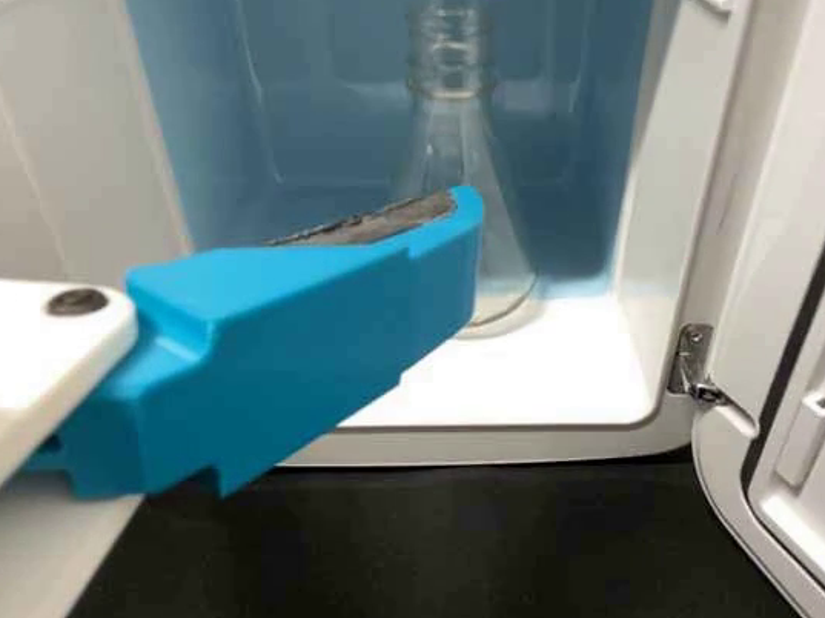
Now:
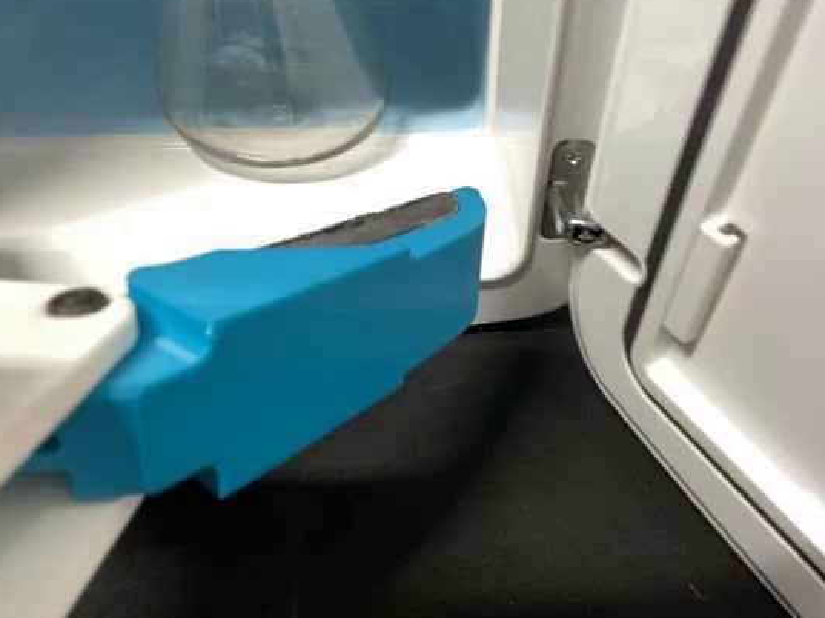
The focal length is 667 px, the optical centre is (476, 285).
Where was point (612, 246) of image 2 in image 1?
[730, 405]
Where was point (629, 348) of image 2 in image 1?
[745, 487]
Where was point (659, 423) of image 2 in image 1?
[775, 553]
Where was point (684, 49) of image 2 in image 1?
[784, 277]
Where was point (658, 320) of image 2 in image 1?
[771, 466]
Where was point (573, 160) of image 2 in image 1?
[696, 337]
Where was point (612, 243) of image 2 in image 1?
[730, 403]
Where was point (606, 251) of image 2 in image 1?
[725, 409]
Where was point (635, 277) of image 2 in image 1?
[750, 431]
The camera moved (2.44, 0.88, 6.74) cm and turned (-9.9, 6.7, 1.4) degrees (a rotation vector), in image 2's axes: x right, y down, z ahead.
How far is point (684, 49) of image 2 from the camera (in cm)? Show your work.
In image 1: (784, 277)
Lens distortion: small
With the camera's turn undone = (784, 277) rotated by (9.9, -6.7, -1.4) degrees = (697, 157)
Parallax in y = 157 - 49 = 108 px
Pixels from centre = 157 - 285 = -128 px
Depth = (focal length × move down - pixels from centre × move ahead) / parallax = (667 × 0.88 - (-128) × 6.74) / 108 = (586.96 - (-862.72)) / 108 = 1449.68 / 108 = 13.4 cm
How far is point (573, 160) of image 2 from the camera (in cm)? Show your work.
In image 1: (696, 337)
Lens distortion: small
With the camera's turn undone = (696, 337) rotated by (9.9, -6.7, -1.4) degrees = (612, 217)
Parallax in y = 217 - 160 = 57 px
Pixels from centre = 217 - 285 = -68 px
Depth = (focal length × move down - pixels from centre × move ahead) / parallax = (667 × 0.88 - (-68) × 6.74) / 57 = (586.96 - (-458.32)) / 57 = 1045.28 / 57 = 18.3 cm
